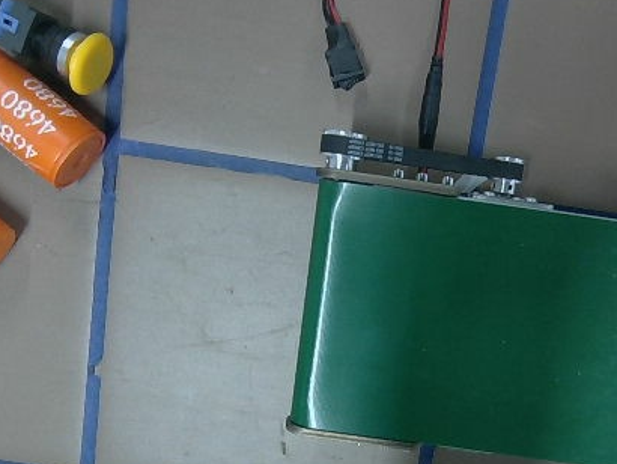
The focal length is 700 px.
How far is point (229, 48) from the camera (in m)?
0.449
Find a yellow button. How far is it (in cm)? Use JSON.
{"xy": [89, 59], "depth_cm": 42.1}
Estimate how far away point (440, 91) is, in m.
0.449
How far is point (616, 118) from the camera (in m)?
0.456
